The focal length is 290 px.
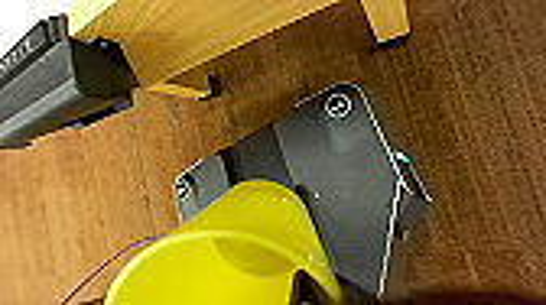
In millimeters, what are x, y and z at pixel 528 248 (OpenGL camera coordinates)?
(622, -234, -713)

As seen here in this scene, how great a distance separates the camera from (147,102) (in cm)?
138.4

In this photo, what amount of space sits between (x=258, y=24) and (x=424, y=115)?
0.67m

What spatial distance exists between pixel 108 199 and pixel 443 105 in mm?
1608

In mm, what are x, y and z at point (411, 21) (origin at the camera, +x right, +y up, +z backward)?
(380, 362, -805)

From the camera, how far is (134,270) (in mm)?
124

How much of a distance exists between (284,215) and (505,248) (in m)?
0.85

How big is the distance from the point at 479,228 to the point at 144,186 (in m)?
1.34

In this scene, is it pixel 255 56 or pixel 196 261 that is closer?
pixel 196 261

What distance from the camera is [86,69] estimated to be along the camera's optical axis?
0.873ft

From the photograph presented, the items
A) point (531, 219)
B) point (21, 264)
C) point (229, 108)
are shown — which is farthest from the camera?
point (21, 264)

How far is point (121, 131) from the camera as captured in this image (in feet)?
4.91

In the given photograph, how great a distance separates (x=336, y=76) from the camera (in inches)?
36.27

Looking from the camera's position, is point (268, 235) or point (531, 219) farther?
point (531, 219)

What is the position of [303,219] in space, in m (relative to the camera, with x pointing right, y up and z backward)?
(0.018, -0.038, -0.168)

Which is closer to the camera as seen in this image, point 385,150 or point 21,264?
point 385,150

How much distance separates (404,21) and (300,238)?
72.8 centimetres

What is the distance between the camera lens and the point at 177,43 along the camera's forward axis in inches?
11.88

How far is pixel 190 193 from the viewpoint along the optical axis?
2.870ft

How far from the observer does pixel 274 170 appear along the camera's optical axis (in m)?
0.76

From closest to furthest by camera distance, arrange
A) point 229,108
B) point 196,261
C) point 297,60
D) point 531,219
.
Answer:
point 196,261, point 531,219, point 297,60, point 229,108

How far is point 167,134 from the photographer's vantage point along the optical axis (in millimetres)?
1328

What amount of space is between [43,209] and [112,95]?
7.253 feet
